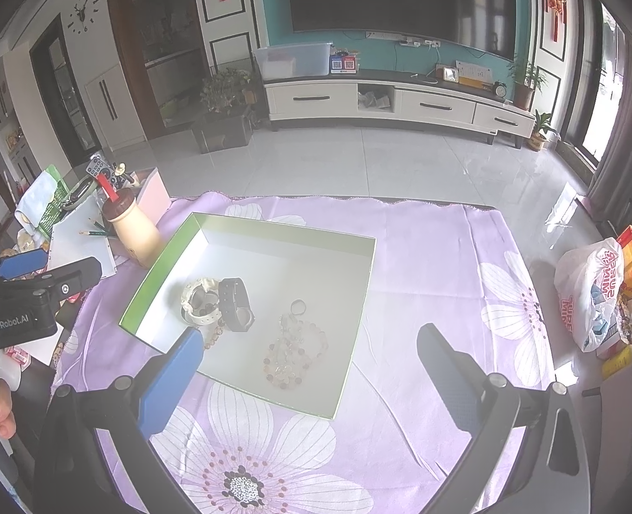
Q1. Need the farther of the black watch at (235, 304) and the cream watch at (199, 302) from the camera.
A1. the cream watch

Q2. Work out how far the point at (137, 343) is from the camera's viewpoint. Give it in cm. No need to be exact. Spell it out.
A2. thirty centimetres

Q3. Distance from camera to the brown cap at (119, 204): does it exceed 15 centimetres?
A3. yes

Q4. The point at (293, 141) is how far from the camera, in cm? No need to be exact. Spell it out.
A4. one hundred fifty-seven centimetres

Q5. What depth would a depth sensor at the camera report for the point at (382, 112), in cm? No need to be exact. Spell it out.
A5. one hundred forty-eight centimetres

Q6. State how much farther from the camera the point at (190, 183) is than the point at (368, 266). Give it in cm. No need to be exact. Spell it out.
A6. one hundred five centimetres

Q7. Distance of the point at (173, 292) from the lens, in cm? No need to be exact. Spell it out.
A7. thirty-four centimetres

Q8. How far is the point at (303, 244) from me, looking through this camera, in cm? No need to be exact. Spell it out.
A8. thirty-four centimetres

